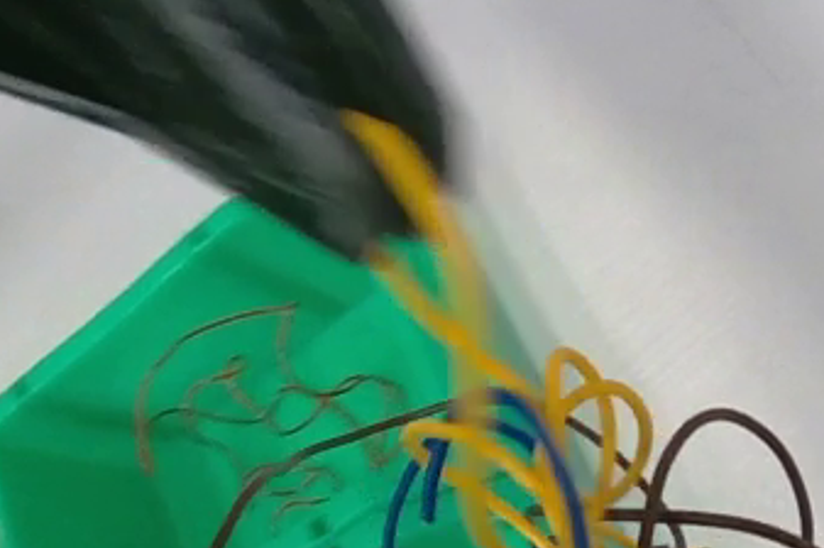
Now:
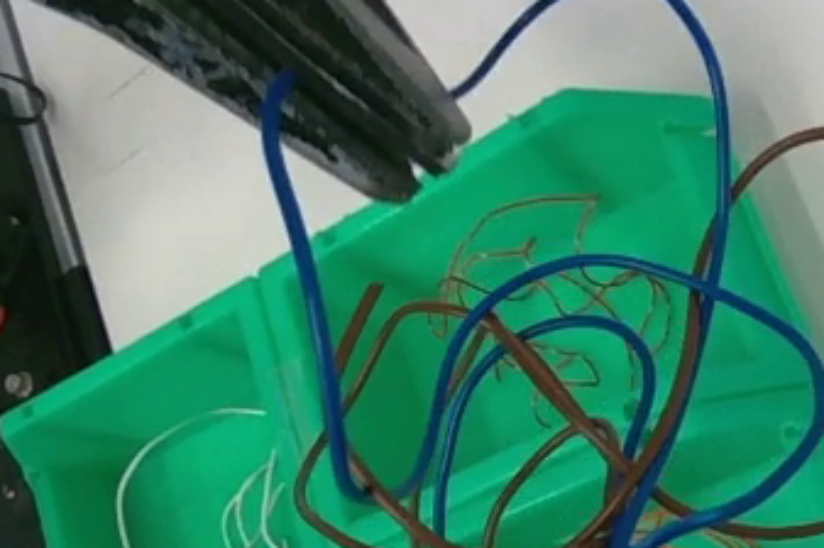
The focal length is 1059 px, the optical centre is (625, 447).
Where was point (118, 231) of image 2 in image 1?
out of view
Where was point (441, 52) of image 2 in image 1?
[165, 180]
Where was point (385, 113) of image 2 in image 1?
moved
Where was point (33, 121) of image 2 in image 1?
out of view
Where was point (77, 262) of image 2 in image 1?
out of view
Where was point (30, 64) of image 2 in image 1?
out of view
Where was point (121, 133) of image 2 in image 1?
out of view
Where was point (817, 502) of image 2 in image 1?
out of view
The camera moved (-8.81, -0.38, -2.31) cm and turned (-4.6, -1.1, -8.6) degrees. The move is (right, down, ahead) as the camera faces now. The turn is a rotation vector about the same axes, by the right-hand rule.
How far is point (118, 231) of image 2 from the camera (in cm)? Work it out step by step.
In image 1: out of view, so can't triangulate
Depth by eye ≈ 54.3 cm
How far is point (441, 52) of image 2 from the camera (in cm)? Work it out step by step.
In image 1: (165, 180)
Lens distortion: small
With the camera's turn undone = (165, 180) rotated by (4.6, 1.1, 8.6) degrees = (229, 24)
Parallax in x = 229 - 441 = -212 px
Pixels from centre = 229 - 625 = -396 px
Depth = (focal length * move right - pixels from centre * move ahead) / parallax = (1059 * (-8.81) - (-396) * (-2.31)) / (-212) = (-9329.79 - 914.76) / (-212) = -10244.55 / (-212) = 48.3 cm
